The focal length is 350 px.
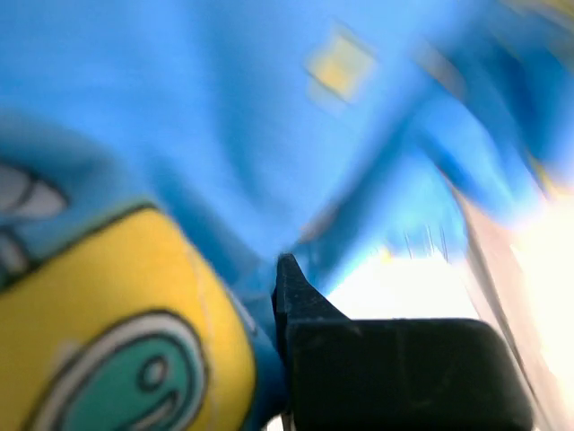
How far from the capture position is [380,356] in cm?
3.2

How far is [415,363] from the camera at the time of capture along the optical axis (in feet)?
0.103

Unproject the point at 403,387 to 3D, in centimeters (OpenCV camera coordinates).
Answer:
(1.0, 1.4, 3.0)

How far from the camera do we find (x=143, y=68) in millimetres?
131

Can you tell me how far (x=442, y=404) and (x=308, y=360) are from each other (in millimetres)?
13

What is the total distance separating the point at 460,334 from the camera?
0.033 metres

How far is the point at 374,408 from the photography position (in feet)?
0.096

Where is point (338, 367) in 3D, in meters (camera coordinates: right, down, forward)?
(0.004, 0.013, 0.031)

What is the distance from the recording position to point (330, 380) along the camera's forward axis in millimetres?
31

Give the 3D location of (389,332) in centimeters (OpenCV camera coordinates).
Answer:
(0.9, 1.1, 3.3)

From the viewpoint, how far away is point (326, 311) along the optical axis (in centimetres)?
8.4

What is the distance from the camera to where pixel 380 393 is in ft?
0.098

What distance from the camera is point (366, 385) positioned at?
0.099 feet
